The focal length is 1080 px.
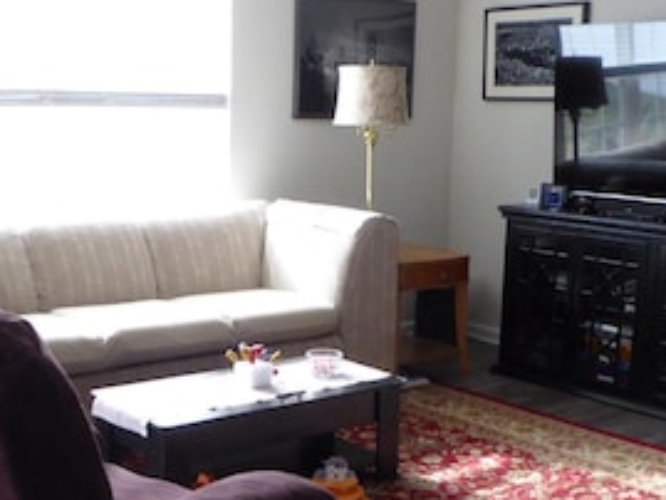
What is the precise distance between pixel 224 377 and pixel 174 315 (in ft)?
2.38

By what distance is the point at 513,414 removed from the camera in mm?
4868

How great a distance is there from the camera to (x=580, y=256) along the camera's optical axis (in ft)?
17.0

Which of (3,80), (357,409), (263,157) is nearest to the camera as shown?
(357,409)

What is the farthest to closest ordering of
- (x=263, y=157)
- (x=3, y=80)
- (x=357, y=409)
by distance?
(x=263, y=157), (x=3, y=80), (x=357, y=409)

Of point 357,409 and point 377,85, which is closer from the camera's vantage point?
point 357,409

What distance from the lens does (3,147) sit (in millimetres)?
4771

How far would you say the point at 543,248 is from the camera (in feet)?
17.6

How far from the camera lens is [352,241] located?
4820 millimetres

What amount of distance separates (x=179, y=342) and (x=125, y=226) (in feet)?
2.64

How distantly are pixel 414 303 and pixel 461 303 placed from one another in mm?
679

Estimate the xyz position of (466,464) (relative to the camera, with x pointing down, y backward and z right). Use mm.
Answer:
(826, -4172, 511)

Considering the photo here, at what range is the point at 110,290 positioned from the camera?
470 centimetres

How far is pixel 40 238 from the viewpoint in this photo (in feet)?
15.0

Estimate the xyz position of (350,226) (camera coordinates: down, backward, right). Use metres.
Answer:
(-0.10, -4.86, 0.07)

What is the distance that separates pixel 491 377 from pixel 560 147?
47.1 inches

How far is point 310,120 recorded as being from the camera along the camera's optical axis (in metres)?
5.78

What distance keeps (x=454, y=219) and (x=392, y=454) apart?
278cm

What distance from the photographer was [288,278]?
5.10 m

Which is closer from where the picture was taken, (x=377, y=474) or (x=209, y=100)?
(x=377, y=474)

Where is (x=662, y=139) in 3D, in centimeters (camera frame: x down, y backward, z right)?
(-49, -498, 146)

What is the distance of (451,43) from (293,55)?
1.17m

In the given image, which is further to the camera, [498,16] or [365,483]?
[498,16]
